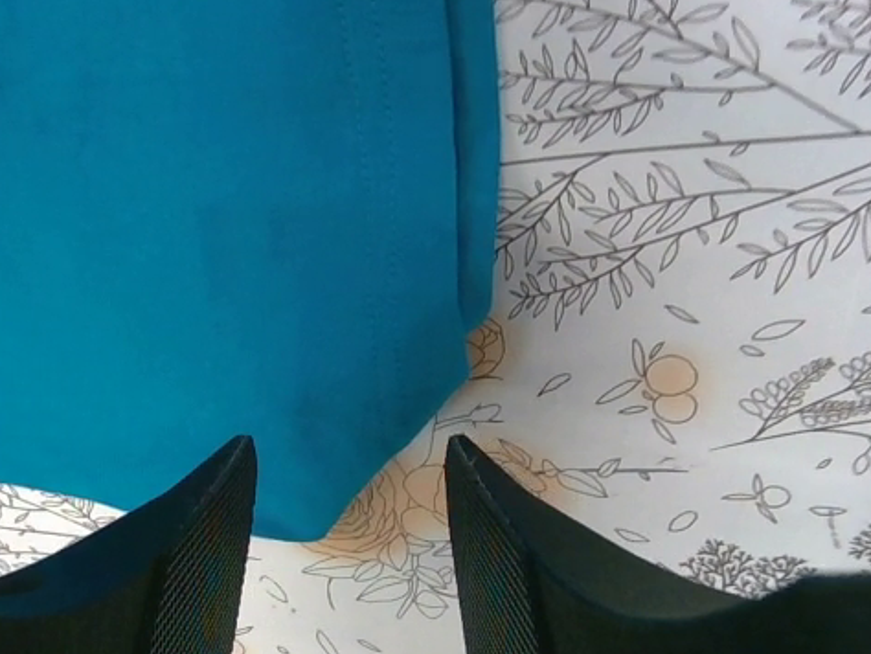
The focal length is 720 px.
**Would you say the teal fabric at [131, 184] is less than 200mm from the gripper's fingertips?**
Yep.

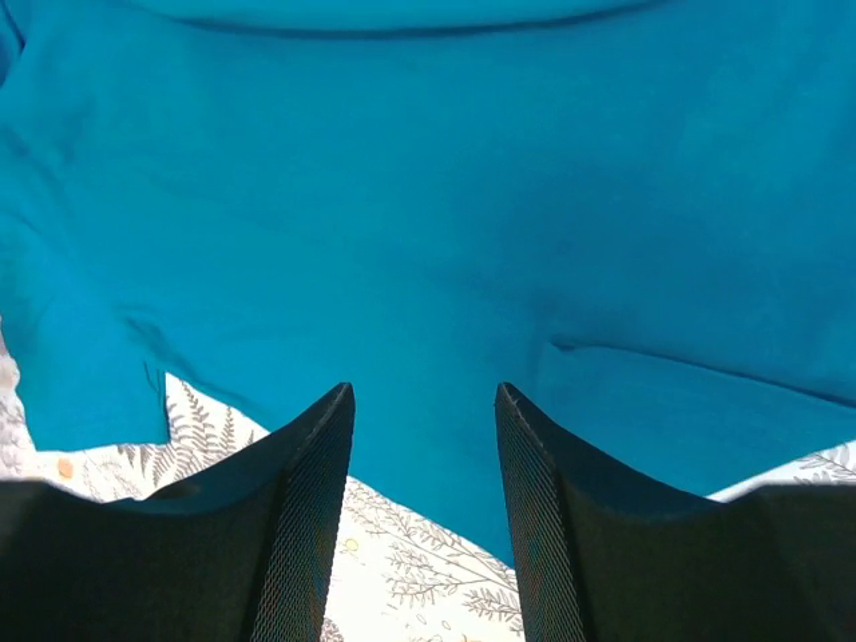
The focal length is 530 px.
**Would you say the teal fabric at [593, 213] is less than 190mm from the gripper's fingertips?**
Yep.

